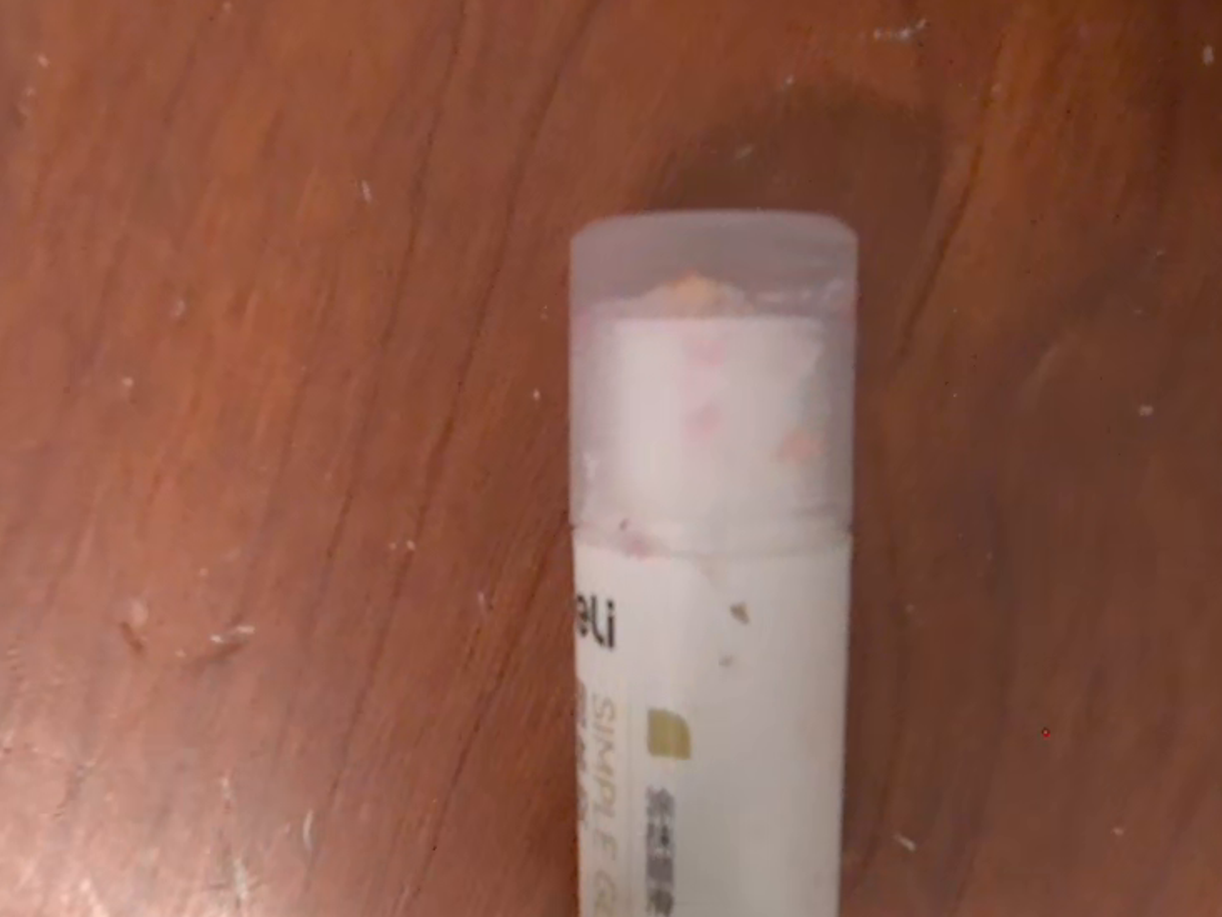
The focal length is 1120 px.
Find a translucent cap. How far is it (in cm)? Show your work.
Pixel: (704, 299)
Edges: (570, 380), (852, 380)
Apparent size = 852 − 570 = 282 px
True size ≈ 2.5 cm
Distance from the camera = focal length × true size ÷ apparent size = 1120 × 2.5 ÷ 282 = 9.9 cm
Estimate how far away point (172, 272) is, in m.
0.11
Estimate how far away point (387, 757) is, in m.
0.12
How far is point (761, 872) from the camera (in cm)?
10.1
